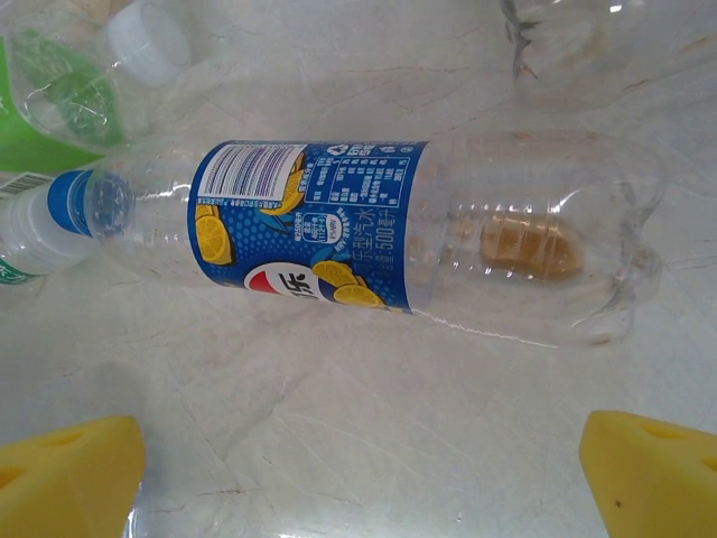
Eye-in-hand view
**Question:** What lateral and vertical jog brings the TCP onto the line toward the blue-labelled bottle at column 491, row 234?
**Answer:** 35 millimetres to the right, 29 millimetres up

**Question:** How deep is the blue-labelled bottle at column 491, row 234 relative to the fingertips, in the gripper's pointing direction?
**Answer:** 42 millimetres

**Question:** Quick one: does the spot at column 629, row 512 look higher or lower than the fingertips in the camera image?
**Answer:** lower

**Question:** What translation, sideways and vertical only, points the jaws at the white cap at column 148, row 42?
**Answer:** 90 millimetres to the left, 78 millimetres up

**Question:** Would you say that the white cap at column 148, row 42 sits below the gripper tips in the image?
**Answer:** no

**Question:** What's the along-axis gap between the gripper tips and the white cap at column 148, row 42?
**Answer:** 142 millimetres

